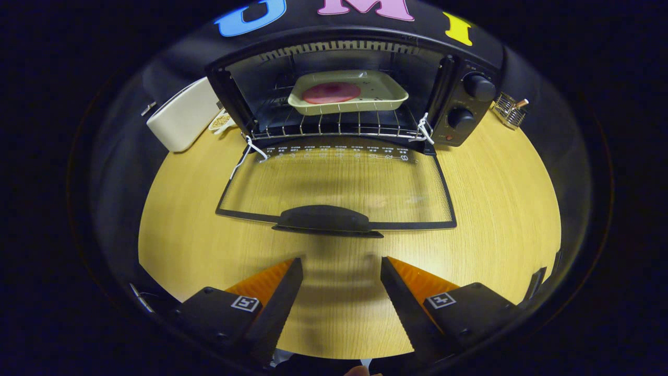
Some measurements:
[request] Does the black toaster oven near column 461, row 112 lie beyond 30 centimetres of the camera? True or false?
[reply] false
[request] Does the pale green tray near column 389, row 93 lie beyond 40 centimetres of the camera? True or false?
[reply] false
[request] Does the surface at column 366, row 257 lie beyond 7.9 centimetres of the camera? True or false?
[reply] true
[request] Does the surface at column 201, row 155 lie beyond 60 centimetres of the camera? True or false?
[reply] false
